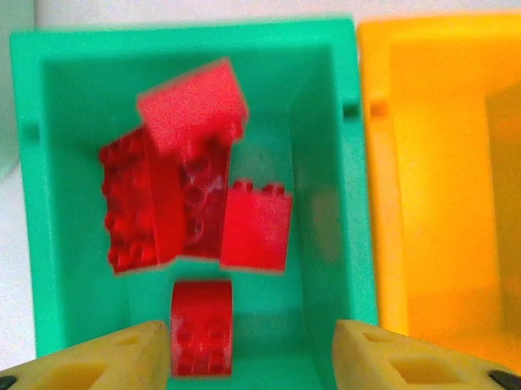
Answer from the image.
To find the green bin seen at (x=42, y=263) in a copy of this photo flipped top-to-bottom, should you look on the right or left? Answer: Left.
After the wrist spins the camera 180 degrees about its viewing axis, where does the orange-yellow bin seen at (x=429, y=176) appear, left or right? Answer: Left.
